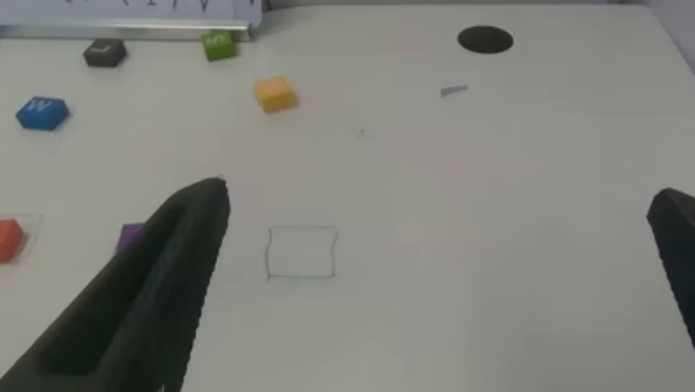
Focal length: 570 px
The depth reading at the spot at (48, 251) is 0.429 m.
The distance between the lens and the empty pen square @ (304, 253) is 0.411 m.
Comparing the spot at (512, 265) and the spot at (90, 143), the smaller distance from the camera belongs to the spot at (512, 265).
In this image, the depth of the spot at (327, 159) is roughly 0.484 m.
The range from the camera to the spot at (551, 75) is 0.557 m.
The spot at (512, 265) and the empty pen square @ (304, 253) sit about 0.147 m from each other.
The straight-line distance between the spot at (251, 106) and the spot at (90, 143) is 0.142 m.
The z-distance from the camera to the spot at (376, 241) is 0.415 m.
